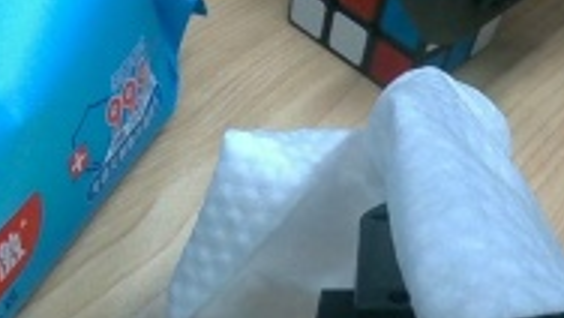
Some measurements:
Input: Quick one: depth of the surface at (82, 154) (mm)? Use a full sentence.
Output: In this image, the depth of the surface at (82, 154) is roughly 146 millimeters.
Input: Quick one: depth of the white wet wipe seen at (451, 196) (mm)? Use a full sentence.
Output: In this image, the depth of the white wet wipe seen at (451, 196) is roughly 82 millimeters.
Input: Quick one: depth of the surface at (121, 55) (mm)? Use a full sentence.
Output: In this image, the depth of the surface at (121, 55) is roughly 153 millimeters.
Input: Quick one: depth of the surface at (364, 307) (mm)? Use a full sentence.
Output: In this image, the depth of the surface at (364, 307) is roughly 77 millimeters.
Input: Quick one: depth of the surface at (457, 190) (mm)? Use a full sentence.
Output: In this image, the depth of the surface at (457, 190) is roughly 83 millimeters.
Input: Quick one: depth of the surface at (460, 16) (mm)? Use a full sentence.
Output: In this image, the depth of the surface at (460, 16) is roughly 187 millimeters.
